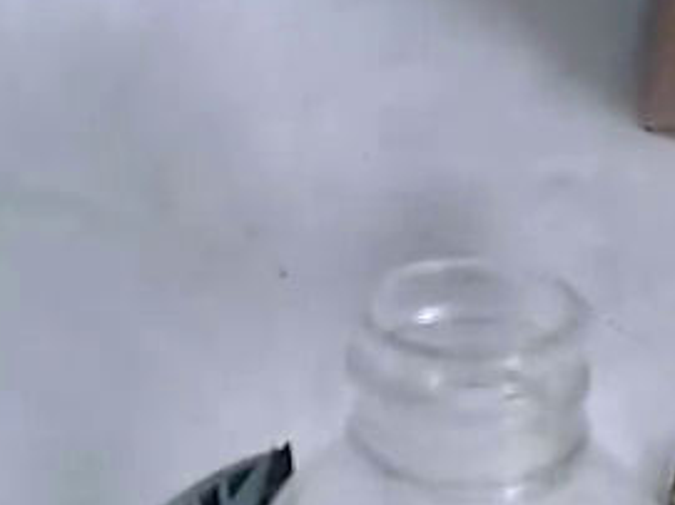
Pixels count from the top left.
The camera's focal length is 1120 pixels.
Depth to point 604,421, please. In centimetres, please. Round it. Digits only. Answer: 15
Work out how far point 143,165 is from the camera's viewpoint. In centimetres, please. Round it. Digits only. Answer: 16
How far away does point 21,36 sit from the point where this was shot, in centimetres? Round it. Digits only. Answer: 16
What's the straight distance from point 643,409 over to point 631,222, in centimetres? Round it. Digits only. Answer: 3
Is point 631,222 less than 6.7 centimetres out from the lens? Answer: Nope
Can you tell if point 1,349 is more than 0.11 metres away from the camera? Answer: Yep
